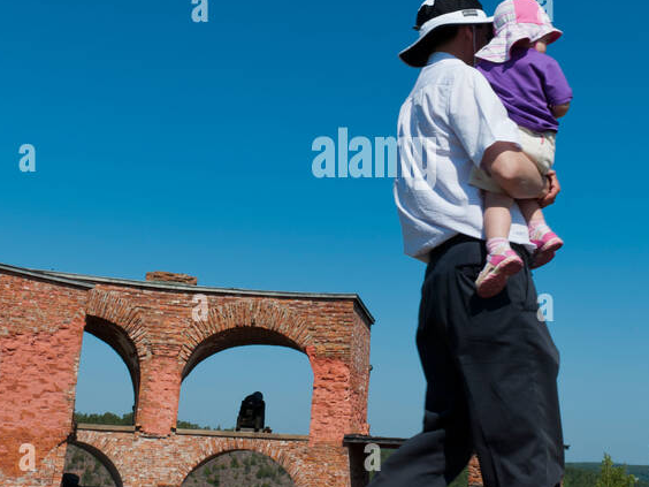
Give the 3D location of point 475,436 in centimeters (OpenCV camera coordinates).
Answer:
(54, 68, 258)

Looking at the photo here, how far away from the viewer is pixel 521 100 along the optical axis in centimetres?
266

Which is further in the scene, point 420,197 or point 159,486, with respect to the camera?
point 159,486

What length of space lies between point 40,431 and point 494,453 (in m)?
16.6

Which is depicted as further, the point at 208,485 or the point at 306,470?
the point at 208,485

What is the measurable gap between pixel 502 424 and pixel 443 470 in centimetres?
39

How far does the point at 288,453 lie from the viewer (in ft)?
65.2

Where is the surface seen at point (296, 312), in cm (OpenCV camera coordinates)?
(-73, 190, 2057)

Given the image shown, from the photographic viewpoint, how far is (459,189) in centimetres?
270

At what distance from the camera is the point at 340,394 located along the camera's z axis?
20.0m

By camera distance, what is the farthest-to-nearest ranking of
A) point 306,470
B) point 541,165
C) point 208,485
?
1. point 208,485
2. point 306,470
3. point 541,165

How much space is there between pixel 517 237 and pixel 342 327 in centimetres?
1791

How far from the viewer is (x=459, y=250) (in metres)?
2.66

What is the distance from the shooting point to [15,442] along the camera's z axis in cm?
1687

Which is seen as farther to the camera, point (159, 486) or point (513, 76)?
point (159, 486)

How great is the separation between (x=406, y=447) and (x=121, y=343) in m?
20.9

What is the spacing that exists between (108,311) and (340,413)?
6.93 metres

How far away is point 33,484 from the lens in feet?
55.2

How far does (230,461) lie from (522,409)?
43369 mm

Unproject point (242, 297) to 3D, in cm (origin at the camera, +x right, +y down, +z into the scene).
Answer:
(-224, 149, 2086)

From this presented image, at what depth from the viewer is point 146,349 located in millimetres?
20676

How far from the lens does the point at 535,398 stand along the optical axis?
2534 millimetres

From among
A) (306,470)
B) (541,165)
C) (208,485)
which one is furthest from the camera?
(208,485)
